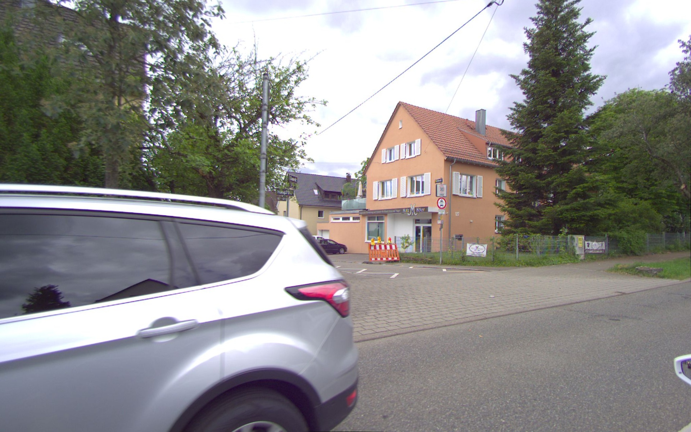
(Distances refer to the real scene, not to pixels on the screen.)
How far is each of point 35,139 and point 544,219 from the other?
20.5 m

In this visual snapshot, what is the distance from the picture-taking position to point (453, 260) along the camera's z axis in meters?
16.8

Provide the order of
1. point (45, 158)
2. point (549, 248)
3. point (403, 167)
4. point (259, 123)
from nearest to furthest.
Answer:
1. point (259, 123)
2. point (45, 158)
3. point (549, 248)
4. point (403, 167)

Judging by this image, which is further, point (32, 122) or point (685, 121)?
point (685, 121)

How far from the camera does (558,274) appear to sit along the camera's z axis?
11.7 m

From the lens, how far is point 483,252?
15.7 m

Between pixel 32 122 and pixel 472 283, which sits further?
pixel 472 283

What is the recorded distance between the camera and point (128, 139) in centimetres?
386

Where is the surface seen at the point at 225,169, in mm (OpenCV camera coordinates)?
(-2990, -1149, 8609)

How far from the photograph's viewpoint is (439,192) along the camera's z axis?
17583 millimetres

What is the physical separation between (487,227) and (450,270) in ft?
58.4

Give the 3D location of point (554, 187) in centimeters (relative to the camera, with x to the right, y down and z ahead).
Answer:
(1126, -161, 1934)

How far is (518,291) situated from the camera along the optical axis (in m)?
8.55

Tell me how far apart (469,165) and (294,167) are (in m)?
19.8

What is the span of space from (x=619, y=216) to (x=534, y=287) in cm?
1968

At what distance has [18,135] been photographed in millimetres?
6535

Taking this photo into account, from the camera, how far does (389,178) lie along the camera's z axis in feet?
99.5

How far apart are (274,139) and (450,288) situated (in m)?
6.68

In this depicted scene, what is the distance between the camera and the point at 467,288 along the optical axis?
29.4 ft

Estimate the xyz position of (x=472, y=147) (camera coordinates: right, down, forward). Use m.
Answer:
(10.07, -5.53, 28.68)

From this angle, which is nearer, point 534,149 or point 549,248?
point 549,248

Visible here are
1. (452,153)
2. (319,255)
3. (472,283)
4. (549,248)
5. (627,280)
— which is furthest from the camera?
(452,153)

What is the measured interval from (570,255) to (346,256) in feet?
56.4
